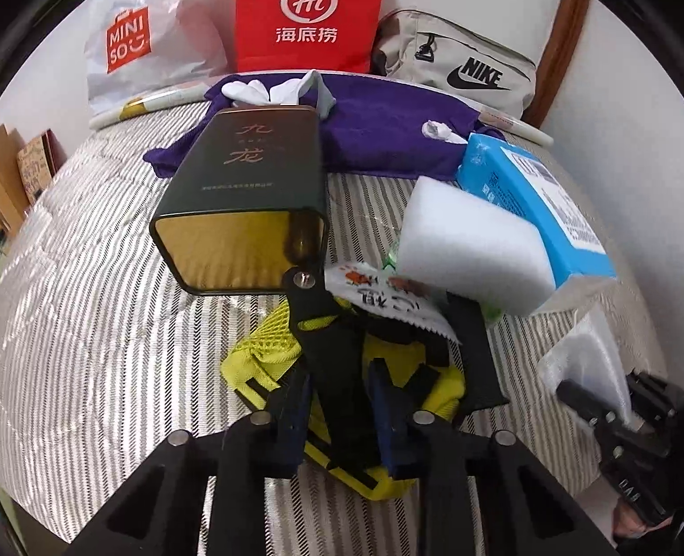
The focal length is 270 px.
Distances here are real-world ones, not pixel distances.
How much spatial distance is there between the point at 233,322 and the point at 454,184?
0.758 feet

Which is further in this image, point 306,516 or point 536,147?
point 536,147

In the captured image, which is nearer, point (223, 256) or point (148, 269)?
point (223, 256)

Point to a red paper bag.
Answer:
(305,27)

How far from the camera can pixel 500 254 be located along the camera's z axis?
0.355 ft

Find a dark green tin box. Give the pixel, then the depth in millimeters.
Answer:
[247, 201], 101 millimeters

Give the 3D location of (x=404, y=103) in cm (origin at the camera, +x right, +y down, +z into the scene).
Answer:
(9.0, -25.4, 33.2)

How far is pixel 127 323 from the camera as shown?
4.95 inches

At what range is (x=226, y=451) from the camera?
5.8 cm

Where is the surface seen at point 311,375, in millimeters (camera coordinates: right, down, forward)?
(-12, 38, 102)

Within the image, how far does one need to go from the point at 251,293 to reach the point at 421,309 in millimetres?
91

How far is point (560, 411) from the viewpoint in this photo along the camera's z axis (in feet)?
0.425

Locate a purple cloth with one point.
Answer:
(381, 130)

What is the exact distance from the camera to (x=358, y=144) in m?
0.201

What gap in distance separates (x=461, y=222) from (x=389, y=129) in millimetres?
218

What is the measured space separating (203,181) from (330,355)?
3.71 inches

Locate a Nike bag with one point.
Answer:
(460, 72)

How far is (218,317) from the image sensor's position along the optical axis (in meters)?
0.138

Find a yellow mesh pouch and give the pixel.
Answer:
(265, 357)

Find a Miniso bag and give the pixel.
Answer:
(136, 49)

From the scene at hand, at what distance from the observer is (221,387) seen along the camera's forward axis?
0.118 meters

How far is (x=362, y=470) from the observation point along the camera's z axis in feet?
0.292

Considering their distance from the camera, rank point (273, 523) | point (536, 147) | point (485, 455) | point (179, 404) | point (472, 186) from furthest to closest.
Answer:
point (536, 147)
point (472, 186)
point (179, 404)
point (273, 523)
point (485, 455)
